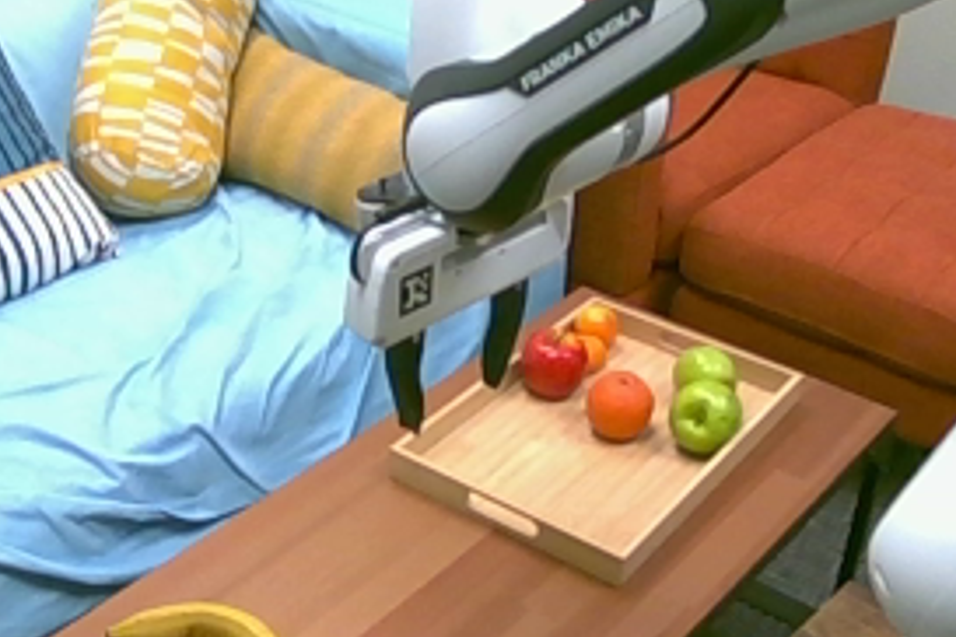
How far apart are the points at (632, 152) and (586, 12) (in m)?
0.154
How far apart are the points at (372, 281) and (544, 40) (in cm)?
24.1
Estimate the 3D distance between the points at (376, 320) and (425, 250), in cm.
5.7
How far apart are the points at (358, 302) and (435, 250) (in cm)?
6.4
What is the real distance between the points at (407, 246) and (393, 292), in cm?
3.2
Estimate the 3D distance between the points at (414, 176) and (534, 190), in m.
0.074
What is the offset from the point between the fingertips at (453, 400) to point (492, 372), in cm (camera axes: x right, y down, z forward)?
3.0, -2.2, 1.7
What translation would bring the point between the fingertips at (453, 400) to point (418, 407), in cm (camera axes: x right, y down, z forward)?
-2.7, 0.5, -4.8
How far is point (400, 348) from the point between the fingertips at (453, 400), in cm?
9.8
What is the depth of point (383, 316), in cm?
92.5
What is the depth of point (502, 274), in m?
1.000
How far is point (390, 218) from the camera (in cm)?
90.8
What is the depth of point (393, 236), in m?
0.918
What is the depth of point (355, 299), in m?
0.928
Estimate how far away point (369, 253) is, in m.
0.909
